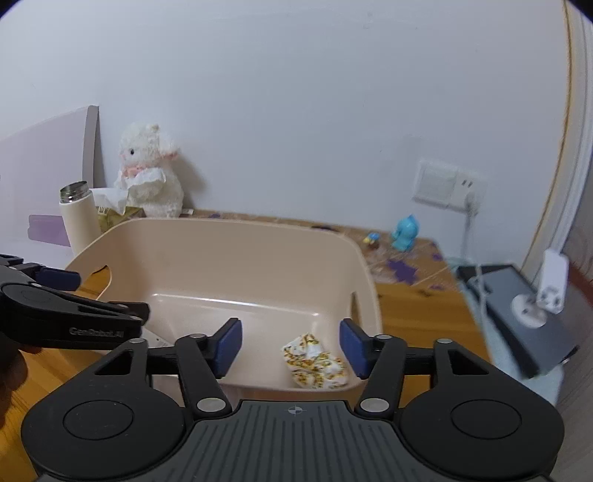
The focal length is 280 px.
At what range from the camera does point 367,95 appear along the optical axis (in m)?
0.451

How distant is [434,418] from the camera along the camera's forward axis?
4.8cm

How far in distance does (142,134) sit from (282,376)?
50.5 cm

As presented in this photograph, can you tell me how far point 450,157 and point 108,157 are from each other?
2.712 ft

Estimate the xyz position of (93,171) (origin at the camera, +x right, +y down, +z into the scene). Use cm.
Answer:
(-56.0, -24.0, 57.9)

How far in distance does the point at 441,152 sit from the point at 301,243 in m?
0.397

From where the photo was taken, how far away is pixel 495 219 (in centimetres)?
53.7

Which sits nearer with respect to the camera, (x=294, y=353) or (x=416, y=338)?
(x=294, y=353)

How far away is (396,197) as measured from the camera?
1.820 feet

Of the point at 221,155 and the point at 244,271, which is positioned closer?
the point at 244,271

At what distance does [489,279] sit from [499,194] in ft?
0.663

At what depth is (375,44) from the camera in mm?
391

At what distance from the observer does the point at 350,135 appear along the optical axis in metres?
0.500

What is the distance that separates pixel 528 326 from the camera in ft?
1.285

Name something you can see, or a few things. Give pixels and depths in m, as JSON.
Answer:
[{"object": "flowered cloth", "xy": [315, 362], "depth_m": 0.251}]

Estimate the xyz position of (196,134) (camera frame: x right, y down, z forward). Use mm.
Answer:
(-219, -273, 529)

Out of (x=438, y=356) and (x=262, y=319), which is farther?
(x=262, y=319)

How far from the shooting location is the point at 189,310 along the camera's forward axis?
343 mm
